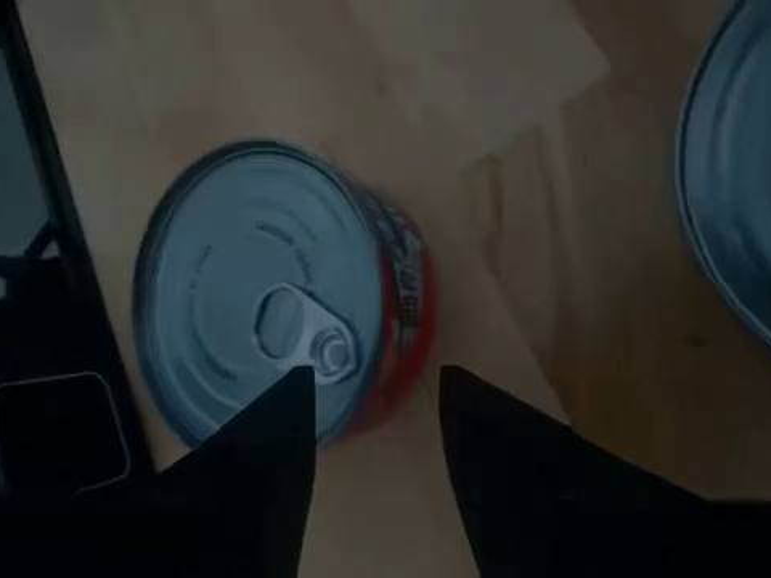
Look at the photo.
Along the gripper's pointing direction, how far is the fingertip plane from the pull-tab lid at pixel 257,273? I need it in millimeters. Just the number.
24
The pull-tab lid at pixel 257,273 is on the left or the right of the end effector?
left
